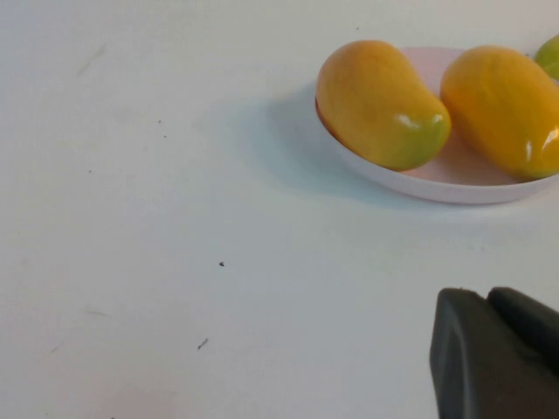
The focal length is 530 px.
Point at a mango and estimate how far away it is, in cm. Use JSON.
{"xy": [376, 105], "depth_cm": 30.0}
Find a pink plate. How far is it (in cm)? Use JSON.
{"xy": [458, 176], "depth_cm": 33.2}
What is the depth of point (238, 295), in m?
0.271
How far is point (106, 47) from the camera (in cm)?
47.8
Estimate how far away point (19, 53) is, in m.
0.470
